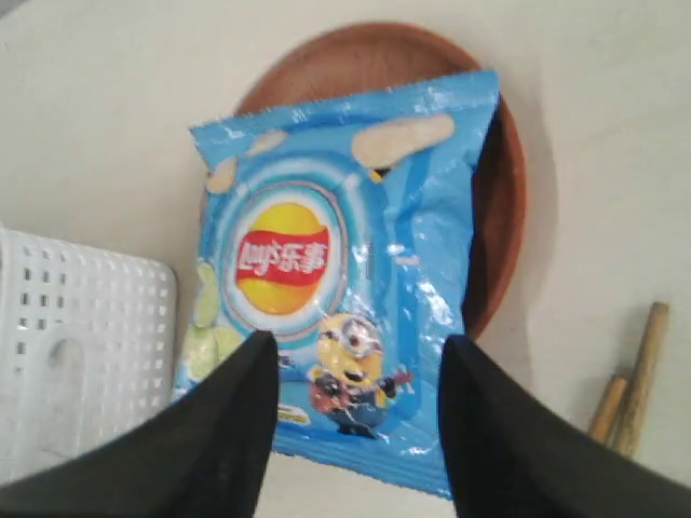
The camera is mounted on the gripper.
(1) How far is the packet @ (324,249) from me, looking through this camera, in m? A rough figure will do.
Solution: 0.17m
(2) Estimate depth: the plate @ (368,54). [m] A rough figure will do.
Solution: 0.21m
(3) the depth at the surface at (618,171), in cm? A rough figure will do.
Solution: 18cm
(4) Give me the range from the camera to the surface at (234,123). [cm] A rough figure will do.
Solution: 20cm
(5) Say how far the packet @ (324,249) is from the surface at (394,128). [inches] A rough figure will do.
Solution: 2in
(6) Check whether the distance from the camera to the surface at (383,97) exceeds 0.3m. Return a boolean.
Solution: false
